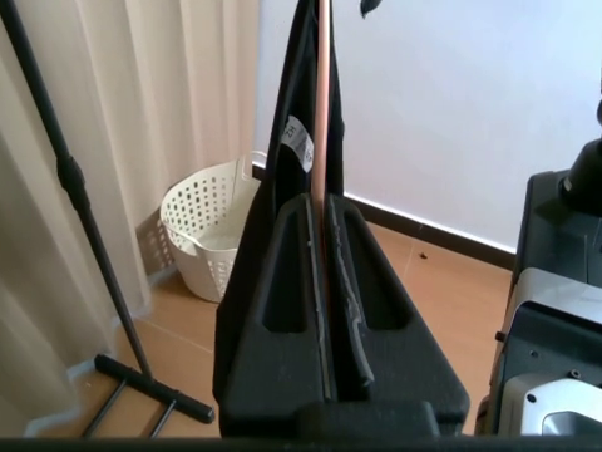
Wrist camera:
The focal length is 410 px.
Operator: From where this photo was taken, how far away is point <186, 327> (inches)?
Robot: 55.4
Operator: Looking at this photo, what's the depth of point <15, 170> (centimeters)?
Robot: 73.6
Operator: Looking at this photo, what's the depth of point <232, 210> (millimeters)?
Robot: 1620
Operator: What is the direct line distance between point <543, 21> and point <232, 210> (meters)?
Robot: 1.176
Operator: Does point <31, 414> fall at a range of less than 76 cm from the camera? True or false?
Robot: false
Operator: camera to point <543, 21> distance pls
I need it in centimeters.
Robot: 114.8
